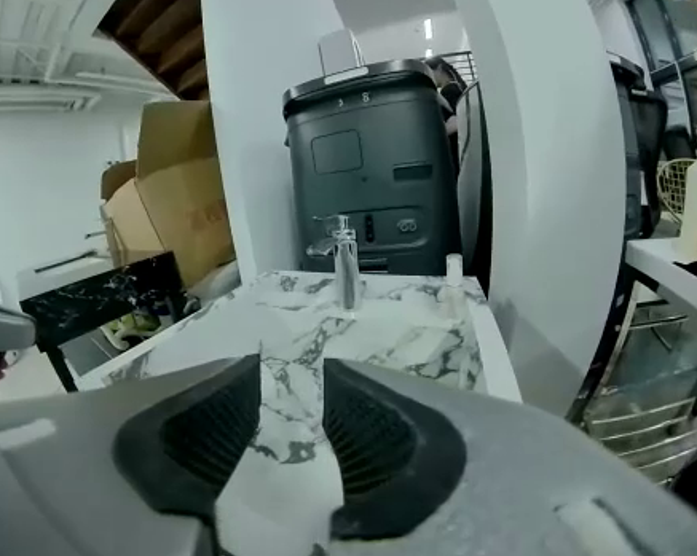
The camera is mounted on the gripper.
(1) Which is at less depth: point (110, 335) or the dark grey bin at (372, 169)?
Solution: The dark grey bin at (372, 169)
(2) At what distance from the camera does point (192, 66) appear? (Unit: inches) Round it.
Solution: ~53 inches
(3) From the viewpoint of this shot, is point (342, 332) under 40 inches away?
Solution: Yes
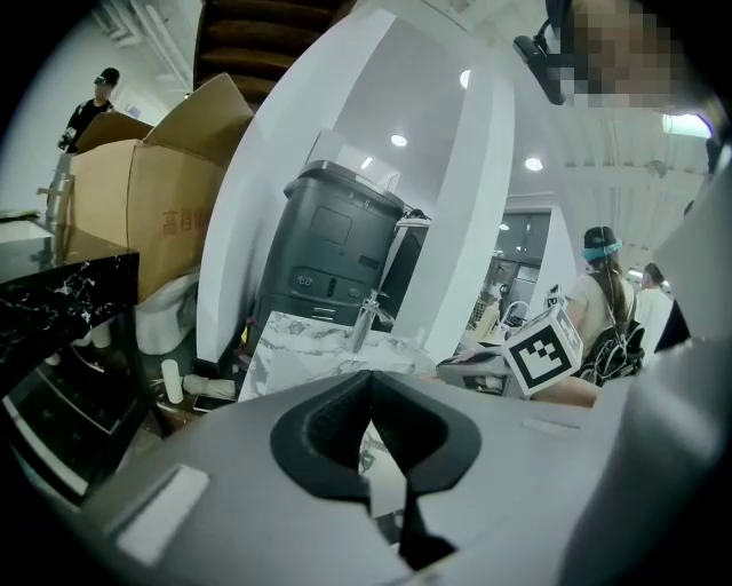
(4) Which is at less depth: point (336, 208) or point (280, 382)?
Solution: Point (280, 382)
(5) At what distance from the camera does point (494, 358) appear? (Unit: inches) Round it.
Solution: ~8 inches
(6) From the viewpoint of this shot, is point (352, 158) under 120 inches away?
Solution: No
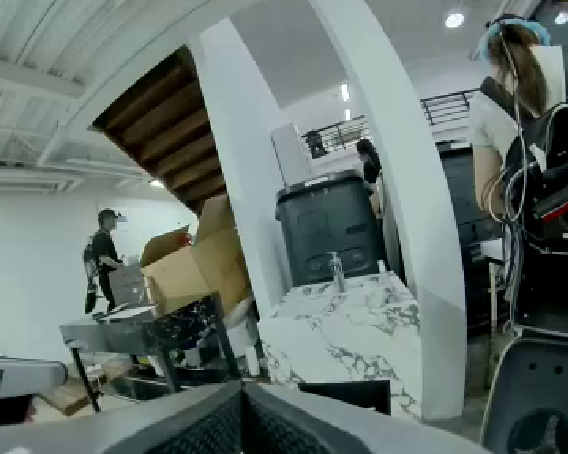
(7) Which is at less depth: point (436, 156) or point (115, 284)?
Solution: Point (436, 156)
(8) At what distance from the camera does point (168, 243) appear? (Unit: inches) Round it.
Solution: ~55 inches
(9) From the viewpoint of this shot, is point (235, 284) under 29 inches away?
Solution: No
